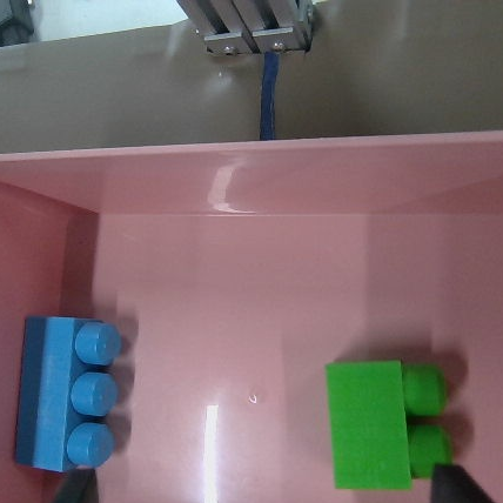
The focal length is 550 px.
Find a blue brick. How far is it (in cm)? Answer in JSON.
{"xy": [49, 417], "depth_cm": 34.1}
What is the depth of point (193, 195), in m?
0.317
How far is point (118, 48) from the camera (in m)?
0.393
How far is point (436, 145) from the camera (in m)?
0.214
